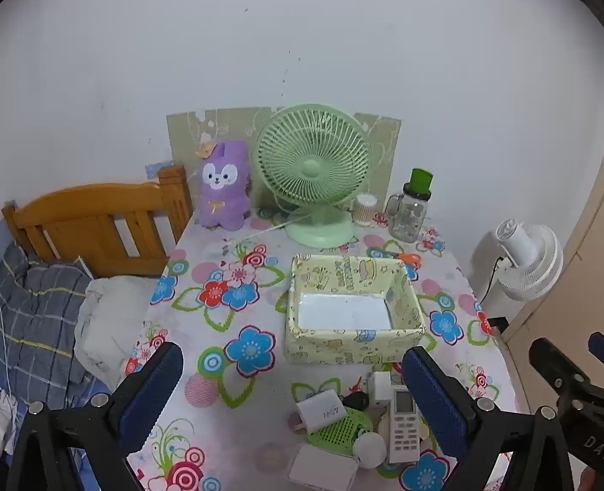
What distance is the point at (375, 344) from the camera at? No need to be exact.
about 340 mm
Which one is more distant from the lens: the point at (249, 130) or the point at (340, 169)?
the point at (249, 130)
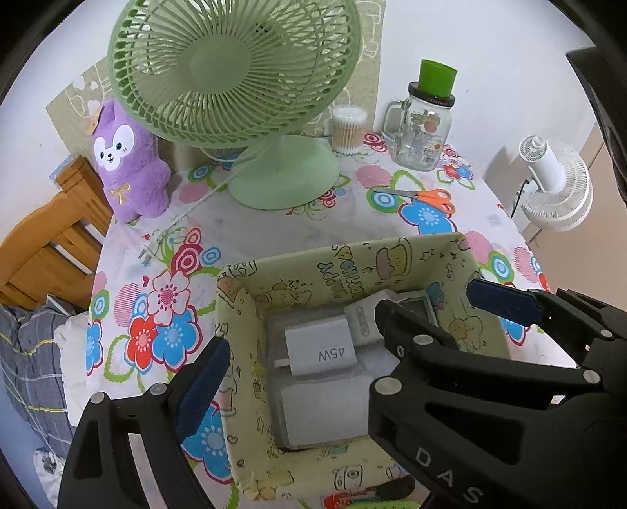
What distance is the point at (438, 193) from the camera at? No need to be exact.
about 330 mm
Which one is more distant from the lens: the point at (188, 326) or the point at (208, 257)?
the point at (208, 257)
